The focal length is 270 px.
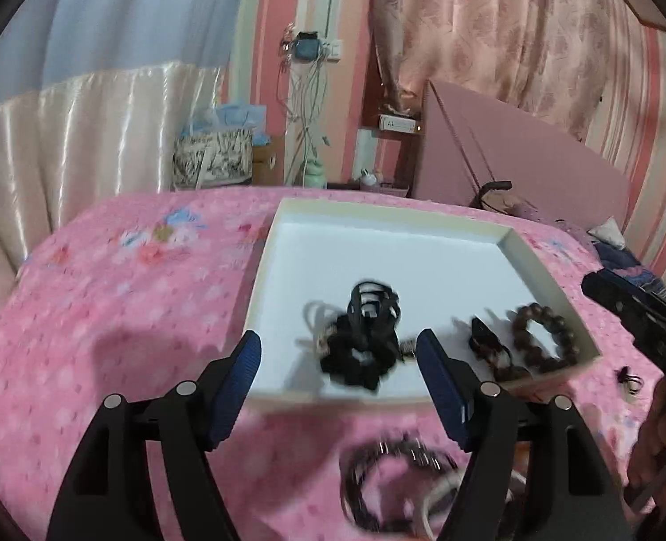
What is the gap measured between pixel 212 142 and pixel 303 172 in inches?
19.30

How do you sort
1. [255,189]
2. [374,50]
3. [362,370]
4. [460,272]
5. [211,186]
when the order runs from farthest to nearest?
[374,50] > [211,186] > [255,189] > [460,272] > [362,370]

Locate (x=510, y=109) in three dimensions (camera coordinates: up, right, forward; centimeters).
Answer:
(71.2, 78.7, 86.8)

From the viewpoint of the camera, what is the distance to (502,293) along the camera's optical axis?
0.889ft

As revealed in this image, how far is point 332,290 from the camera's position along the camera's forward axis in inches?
9.84

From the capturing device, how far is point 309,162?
3.405 ft

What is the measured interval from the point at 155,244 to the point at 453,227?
0.37 metres

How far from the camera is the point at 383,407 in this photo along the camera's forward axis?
0.478ft

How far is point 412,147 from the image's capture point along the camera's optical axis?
3.329 ft

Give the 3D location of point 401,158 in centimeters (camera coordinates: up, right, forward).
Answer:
(47.5, 28.9, 107.4)

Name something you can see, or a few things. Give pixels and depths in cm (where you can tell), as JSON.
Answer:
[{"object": "black fabric scrunchie", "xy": [355, 365], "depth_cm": 17.0}, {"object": "shallow white cardboard tray", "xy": [373, 207], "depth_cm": 32.5}, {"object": "pink flowered bedspread", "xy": [116, 316], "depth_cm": 18.4}, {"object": "small dark tangled hair tie", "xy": [488, 345]}]

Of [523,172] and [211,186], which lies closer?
[211,186]

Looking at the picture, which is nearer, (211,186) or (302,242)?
(302,242)

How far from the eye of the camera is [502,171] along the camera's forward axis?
0.99m

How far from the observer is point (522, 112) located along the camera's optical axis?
875 millimetres

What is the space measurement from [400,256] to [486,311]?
4.52 inches

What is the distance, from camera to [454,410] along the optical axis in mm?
71

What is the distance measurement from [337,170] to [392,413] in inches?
41.82
